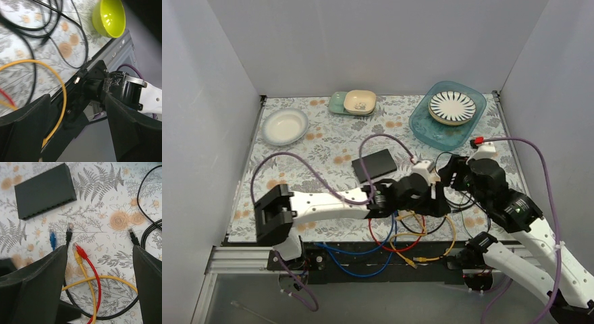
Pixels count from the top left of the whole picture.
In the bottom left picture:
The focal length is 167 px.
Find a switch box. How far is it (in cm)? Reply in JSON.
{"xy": [43, 190], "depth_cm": 41.9}
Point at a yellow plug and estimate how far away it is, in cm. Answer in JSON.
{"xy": [77, 257], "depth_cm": 37.8}
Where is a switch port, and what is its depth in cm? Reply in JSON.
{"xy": [49, 208], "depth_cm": 42.1}
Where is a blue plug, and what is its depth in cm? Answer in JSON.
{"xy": [52, 238], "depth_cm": 40.3}
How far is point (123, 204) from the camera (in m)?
0.381
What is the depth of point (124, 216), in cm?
37.5
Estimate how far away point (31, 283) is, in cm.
7.4
